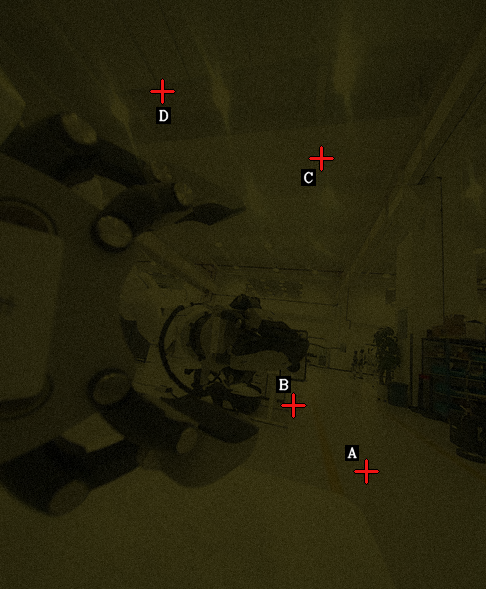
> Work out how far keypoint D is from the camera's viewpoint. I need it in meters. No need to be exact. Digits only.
3.9
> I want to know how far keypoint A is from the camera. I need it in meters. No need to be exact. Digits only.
1.9
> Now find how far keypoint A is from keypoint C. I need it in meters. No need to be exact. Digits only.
5.6
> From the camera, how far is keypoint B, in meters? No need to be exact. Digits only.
3.8
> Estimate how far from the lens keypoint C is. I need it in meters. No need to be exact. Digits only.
4.6
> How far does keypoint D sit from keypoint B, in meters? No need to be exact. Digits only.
6.5
